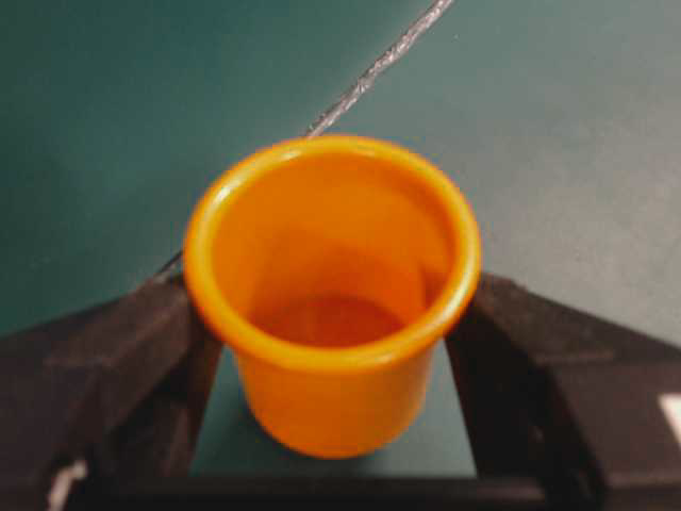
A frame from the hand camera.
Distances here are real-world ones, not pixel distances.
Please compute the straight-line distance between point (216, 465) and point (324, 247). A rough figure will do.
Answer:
7cm
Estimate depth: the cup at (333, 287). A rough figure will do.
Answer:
17cm
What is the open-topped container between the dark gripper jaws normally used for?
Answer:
Holding drinks
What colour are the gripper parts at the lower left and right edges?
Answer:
The gripper parts are black.
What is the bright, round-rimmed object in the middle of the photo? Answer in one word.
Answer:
Cup
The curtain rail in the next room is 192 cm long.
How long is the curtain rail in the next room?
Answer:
192 cm
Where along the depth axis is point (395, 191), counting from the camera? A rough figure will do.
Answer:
15cm
